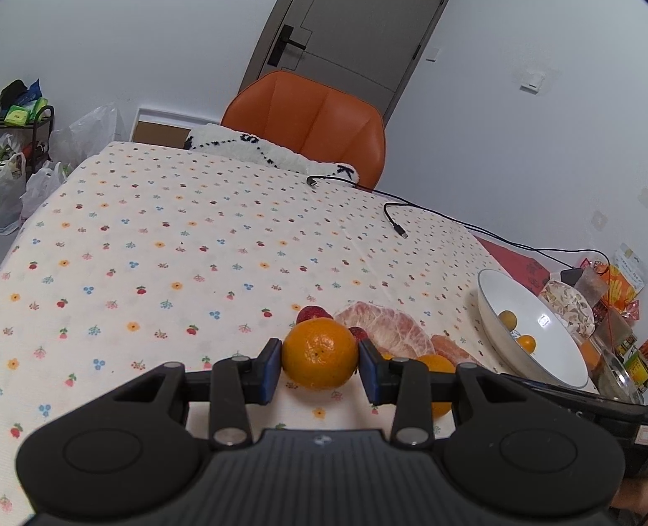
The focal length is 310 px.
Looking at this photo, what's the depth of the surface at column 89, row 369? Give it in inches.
Roughly 4.7 in.
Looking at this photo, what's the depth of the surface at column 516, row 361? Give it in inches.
Roughly 10.1 in.
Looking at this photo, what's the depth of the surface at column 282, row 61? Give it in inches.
Roughly 52.1 in.
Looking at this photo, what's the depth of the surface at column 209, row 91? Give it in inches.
Roughly 51.5 in.
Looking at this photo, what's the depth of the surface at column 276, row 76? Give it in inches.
Roughly 31.1 in.
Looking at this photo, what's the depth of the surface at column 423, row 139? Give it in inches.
Roughly 56.9 in.
